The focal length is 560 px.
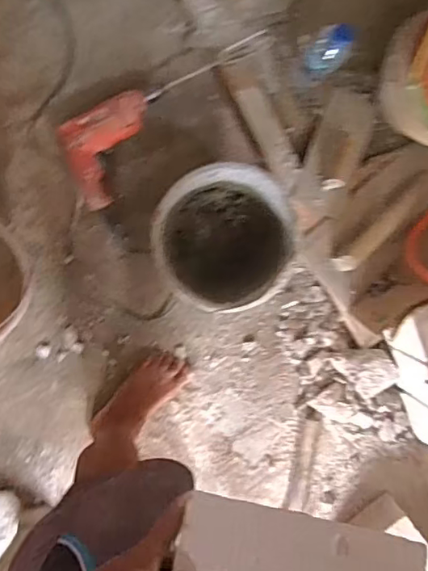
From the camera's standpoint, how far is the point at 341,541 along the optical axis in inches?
18.27

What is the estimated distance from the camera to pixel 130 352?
1.137 metres

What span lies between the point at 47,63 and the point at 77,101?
0.087 m

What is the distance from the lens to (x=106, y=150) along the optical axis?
3.441 feet

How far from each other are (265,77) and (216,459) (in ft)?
2.587

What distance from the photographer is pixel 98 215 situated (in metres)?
1.087

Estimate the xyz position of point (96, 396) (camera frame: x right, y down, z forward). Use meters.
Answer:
(-0.234, 0.222, 1.125)

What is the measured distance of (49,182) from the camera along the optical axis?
1.060 meters

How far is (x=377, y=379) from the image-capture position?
116.6 centimetres

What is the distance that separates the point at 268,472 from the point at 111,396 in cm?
37.6

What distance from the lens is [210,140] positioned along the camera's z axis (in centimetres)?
112.2

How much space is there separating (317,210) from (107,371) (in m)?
0.532

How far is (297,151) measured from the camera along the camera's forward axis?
1111 mm

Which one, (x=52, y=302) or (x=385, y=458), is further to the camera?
(x=385, y=458)

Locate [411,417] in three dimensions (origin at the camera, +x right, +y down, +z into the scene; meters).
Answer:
(0.427, 0.285, 1.208)

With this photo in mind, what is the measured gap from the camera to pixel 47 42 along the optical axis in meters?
1.047

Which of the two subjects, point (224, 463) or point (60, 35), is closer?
point (60, 35)

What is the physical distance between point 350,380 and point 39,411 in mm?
644

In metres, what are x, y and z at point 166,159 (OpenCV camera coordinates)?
(-0.095, -0.254, 1.110)

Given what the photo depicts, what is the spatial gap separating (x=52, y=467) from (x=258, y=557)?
780 millimetres
